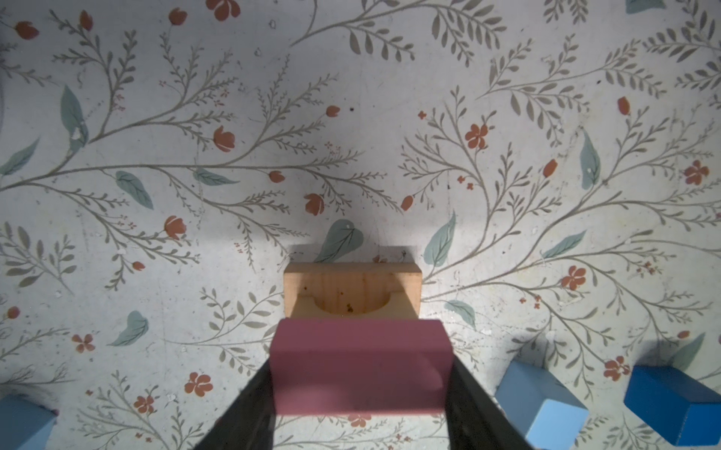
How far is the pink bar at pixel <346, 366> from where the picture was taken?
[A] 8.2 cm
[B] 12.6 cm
[A]
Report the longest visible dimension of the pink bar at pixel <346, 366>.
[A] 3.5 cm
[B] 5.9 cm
[B]
